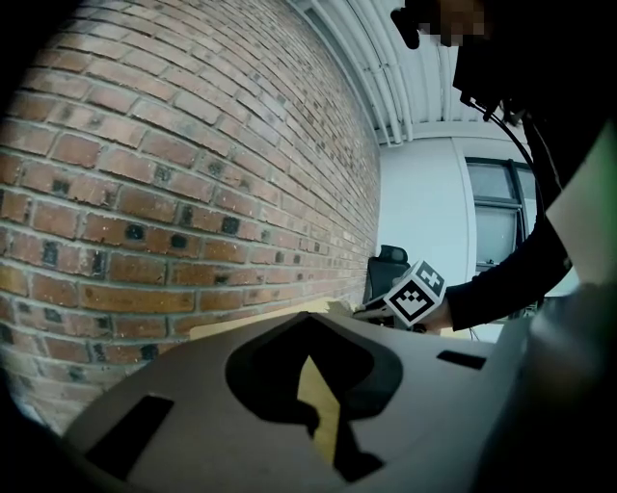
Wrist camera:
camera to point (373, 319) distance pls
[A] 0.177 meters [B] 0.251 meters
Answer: B
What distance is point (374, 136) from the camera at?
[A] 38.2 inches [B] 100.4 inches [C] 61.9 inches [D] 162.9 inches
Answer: C
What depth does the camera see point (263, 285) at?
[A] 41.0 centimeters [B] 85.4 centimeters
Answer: A
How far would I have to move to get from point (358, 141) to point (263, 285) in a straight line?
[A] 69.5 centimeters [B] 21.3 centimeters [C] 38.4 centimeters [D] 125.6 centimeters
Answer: D
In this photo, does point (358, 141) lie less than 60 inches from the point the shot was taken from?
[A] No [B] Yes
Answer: B
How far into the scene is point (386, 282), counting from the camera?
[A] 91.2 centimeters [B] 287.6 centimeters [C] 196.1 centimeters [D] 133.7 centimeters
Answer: D
